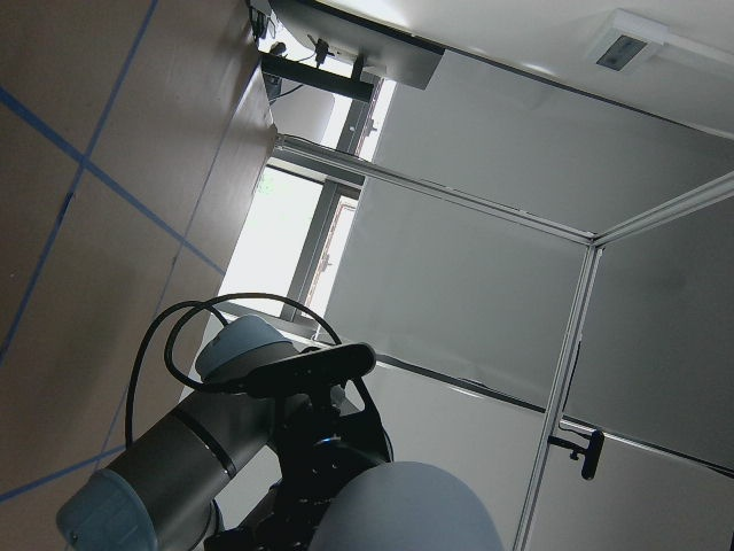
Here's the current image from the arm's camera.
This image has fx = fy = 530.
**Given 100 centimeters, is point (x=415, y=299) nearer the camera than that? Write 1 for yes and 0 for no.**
0

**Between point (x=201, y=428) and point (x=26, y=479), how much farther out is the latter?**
From the viewpoint, point (x=26, y=479) is farther than point (x=201, y=428) by approximately 23.7 centimeters.

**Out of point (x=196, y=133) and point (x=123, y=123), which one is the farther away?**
Depth comparison of point (x=196, y=133) and point (x=123, y=123): the farther is point (x=196, y=133).

